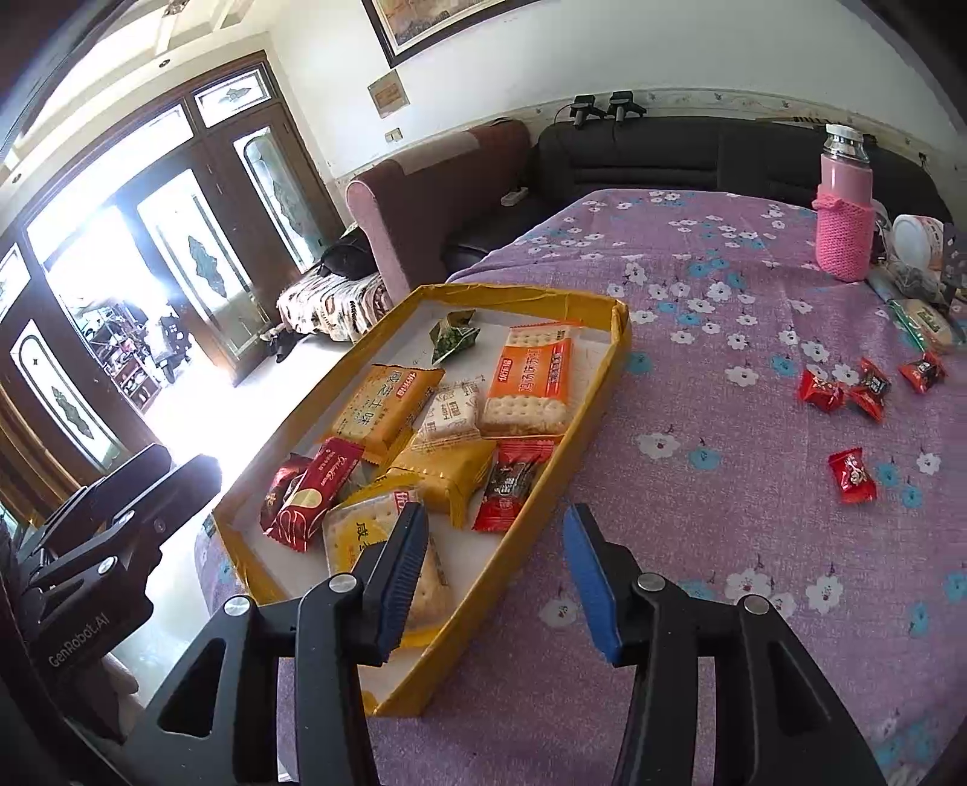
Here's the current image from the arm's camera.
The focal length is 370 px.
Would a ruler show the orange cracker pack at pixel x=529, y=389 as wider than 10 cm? no
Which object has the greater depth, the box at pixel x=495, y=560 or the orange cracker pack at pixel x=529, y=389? orange cracker pack
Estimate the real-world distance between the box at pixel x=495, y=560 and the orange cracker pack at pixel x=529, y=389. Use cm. 13.3
